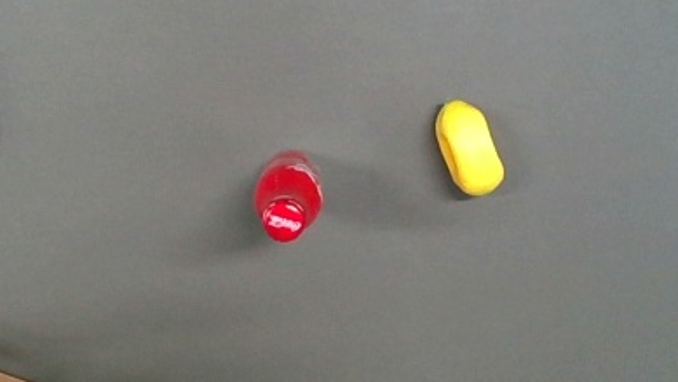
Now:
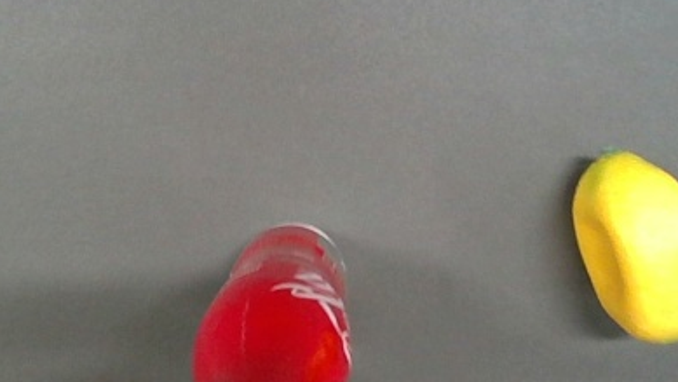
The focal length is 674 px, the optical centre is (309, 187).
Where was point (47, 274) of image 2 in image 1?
[159, 186]
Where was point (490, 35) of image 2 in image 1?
[386, 43]
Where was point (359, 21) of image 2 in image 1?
[317, 40]
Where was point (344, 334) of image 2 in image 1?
[316, 184]
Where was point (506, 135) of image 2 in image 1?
[398, 95]
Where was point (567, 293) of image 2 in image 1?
[437, 177]
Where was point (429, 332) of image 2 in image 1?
[365, 203]
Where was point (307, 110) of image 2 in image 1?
[293, 89]
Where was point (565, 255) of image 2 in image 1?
[435, 157]
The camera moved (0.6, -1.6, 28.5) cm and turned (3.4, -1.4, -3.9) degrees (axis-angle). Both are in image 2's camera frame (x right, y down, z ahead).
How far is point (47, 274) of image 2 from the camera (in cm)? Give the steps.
Match in image 1: (159, 186)
Lens distortion: small
Without the rotation = (159, 186) rotated by (-3.4, 1.4, 3.9) degrees = (175, 216)
Shift in x = 175 - 47 = 128 px
Pixels from centre = 175 - 309 = -134 px
Depth = (focal length * move right - pixels from centre * move ahead) / shift = (674 * 0.6 - (-134) * 28.5) / 128 = (404.4 - (-3819)) / 128 = 4223.4 / 128 = 33.0 cm
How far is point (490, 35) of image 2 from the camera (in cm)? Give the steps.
Match in image 1: (386, 43)
Lens distortion: small
Without the rotation = (386, 43) rotated by (-3.4, 1.4, 3.9) degrees = (410, 90)
Shift in x = 410 - 490 = -80 px
Pixels from centre = 410 - 309 = 101 px
Depth = (focal length * move right - pixels from centre * move ahead) / shift = (674 * 0.6 - 101 * 28.5) / (-80) = (404.4 - 2878.5) / (-80) = -2474.1 / (-80) = 30.9 cm
